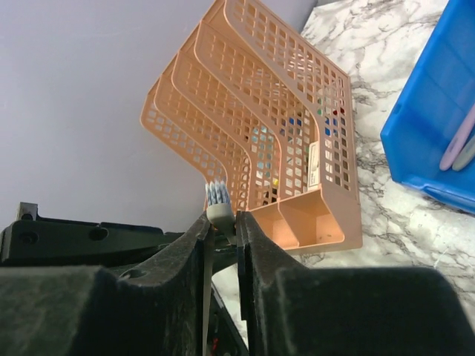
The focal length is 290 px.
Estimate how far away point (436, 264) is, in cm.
32.8
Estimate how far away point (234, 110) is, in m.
0.564
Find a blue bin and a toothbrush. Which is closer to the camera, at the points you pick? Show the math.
Blue bin: at (436, 99), depth ≈ 32.0 cm
Toothbrush: at (220, 215), depth ≈ 12.9 cm
Comparison: 12.9 < 32.0
Closer to the camera: toothbrush
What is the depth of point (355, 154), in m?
0.469
